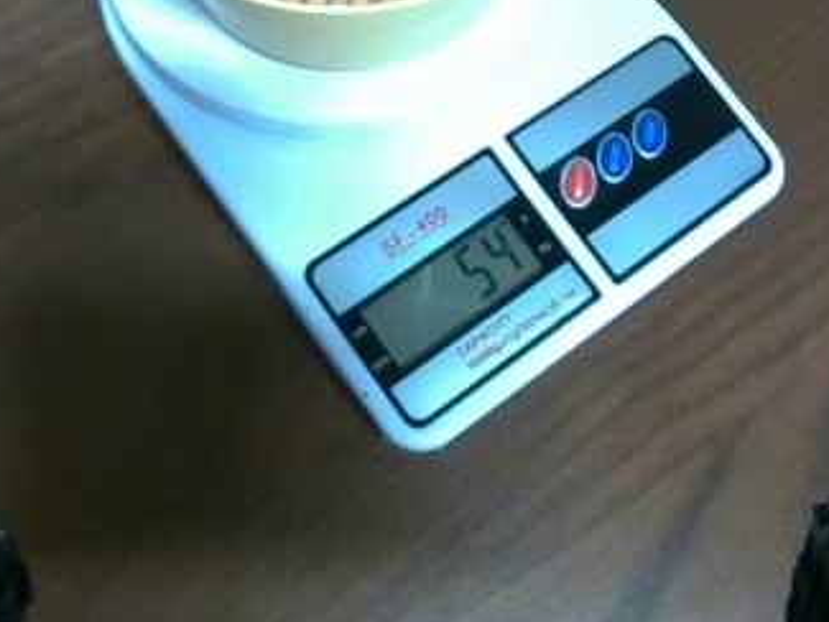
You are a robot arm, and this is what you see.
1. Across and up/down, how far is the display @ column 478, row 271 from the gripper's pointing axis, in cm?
It's 1.9 centimetres right and 3.2 centimetres down in the gripper's frame.
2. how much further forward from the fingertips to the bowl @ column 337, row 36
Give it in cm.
Close to 14.8 centimetres.
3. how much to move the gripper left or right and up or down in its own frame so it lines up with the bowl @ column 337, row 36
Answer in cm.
To line the gripper up with the bowl @ column 337, row 36 in its own frame, it should move 1.9 centimetres left and 3.4 centimetres up.
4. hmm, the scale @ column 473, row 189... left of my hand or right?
I'd say right.
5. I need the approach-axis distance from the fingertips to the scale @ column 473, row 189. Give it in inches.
6.3 inches ahead.
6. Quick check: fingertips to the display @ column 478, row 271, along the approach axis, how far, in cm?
About 14.4 centimetres.
